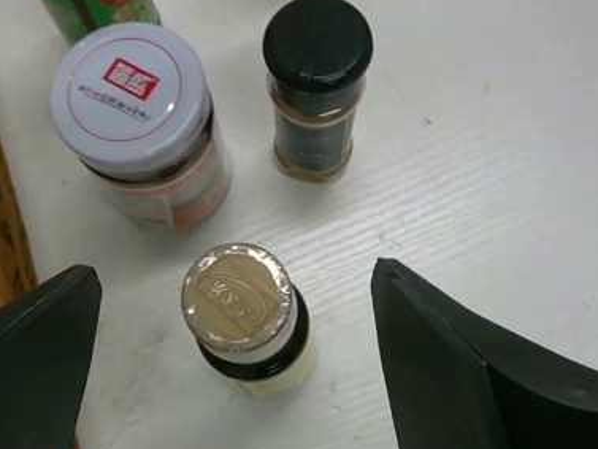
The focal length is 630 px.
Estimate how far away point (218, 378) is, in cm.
29.2
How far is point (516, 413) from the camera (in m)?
0.069
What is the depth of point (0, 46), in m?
0.361
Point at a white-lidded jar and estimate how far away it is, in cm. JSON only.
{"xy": [134, 119], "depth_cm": 23.5}
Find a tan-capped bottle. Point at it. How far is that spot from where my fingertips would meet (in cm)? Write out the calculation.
Where the fingertips would meet: at (234, 276), depth ~ 14.9 cm
Tan-capped bottle: at (243, 316), depth ~ 16.3 cm
Ahead = object depth - fingertip depth = 16.3 - 14.9 = 1.4 cm
Right of the fingertips ~ 0.2 cm
Down from the fingertips ~ 1.2 cm
Distance = sqrt(ahead**2 + right**2 + down**2) = sqrt(1.4**2 + 0.2**2 + 1.2**2) = 1.9 cm
